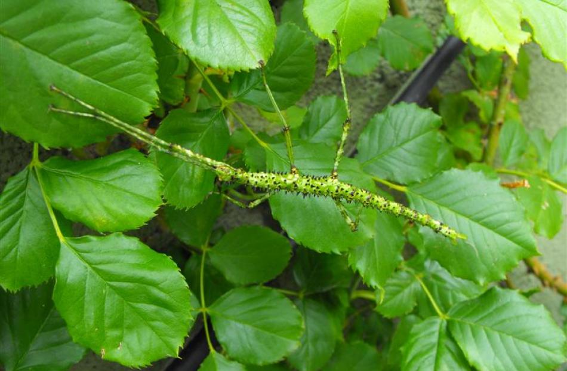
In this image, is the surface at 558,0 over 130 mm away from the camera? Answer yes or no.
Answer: yes
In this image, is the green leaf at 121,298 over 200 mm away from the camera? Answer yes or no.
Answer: yes
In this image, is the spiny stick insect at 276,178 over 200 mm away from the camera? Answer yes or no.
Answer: yes
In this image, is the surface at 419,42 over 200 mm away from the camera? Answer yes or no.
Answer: yes
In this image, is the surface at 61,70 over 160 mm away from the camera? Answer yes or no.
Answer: yes
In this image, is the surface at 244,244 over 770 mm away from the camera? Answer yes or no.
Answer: no
